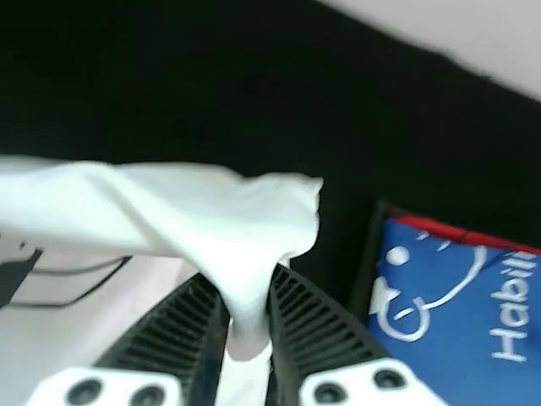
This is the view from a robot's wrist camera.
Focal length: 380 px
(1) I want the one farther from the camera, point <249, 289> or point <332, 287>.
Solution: Point <332, 287> is further.
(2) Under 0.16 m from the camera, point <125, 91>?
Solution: nope
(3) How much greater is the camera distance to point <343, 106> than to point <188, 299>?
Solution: That's about 0.190 m.
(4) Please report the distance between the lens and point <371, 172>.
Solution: Roughly 0.288 m from the viewpoint.
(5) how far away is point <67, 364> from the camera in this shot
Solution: 0.234 m, roughly.
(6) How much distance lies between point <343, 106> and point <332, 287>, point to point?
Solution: Around 0.137 m.
